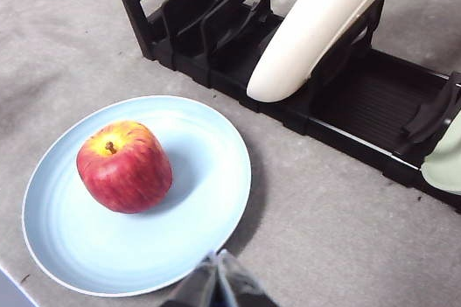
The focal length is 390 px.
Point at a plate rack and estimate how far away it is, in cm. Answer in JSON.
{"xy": [368, 94], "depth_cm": 37.7}
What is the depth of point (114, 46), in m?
0.483
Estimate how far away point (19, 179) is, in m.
0.392
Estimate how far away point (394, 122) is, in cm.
35.5
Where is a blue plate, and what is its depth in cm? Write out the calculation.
Position in the image: (194, 233)
Opposite edges: (41, 269), (230, 122)
Apparent size = sqrt((230 - 41)**2 + (269 - 122)**2) = 239 px
Actual size ~ 19.9 cm
Distance from the camera = focal length * actual size / apparent size = 390 * 19.9 / 239 = 32.5 cm
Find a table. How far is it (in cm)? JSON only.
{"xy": [342, 233], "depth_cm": 31.2}
